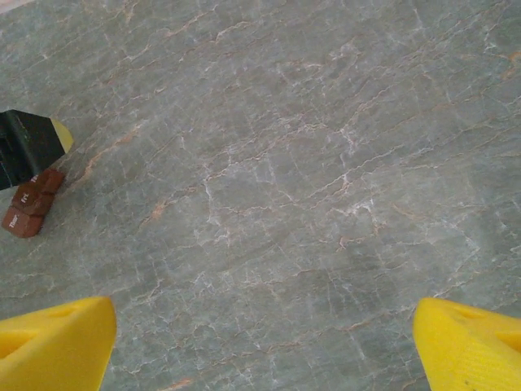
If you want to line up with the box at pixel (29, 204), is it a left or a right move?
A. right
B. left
B
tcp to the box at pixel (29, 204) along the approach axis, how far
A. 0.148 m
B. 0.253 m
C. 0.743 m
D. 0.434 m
B
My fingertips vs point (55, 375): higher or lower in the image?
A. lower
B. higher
B
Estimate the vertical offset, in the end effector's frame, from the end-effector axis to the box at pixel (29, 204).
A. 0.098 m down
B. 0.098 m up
A
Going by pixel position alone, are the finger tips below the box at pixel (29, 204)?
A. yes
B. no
A
